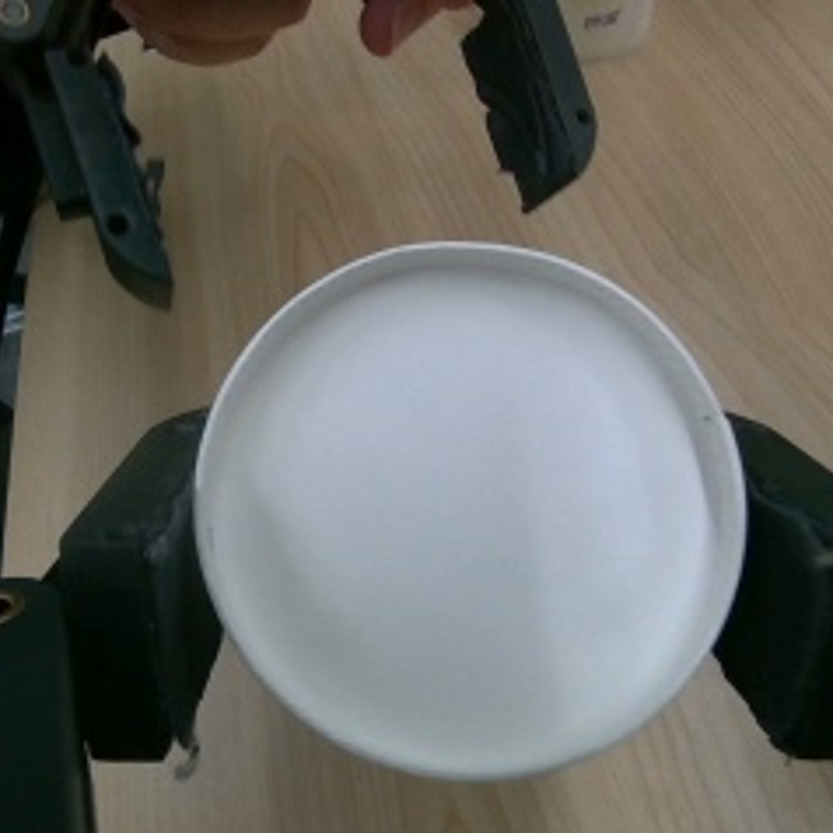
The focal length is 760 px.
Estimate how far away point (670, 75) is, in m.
0.32
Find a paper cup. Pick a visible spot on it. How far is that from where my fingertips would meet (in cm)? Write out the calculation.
Where the fingertips would meet: pixel (450, 463), depth ≈ 11.2 cm
Paper cup: pixel (470, 530), depth ≈ 7.9 cm
Ahead = object depth − fingertip depth = 7.9 − 11.2 = -3.3 cm
Right of the fingertips ≈ -0.1 cm
Down from the fingertips ≈ 0.5 cm
Distance = √(ahead² + right² + down²) = √((-3.3)² + (-0.1)² + 0.5²) = 3.3 cm
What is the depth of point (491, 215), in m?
0.30
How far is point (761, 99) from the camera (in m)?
0.30
